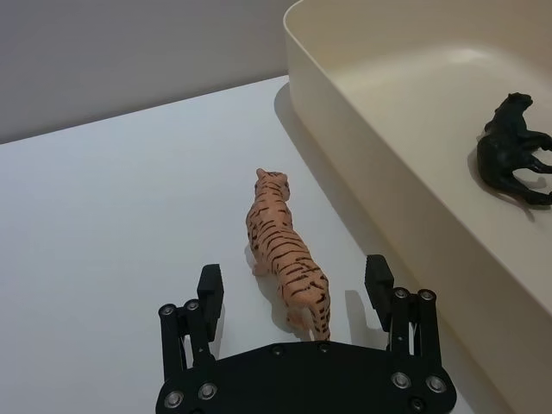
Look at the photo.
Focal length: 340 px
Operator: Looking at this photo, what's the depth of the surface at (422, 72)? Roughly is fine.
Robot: 330 mm
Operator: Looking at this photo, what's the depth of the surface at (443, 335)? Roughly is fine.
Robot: 192 mm
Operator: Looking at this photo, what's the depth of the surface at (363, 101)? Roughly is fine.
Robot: 300 mm
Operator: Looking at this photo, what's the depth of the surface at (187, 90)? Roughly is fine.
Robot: 309 mm
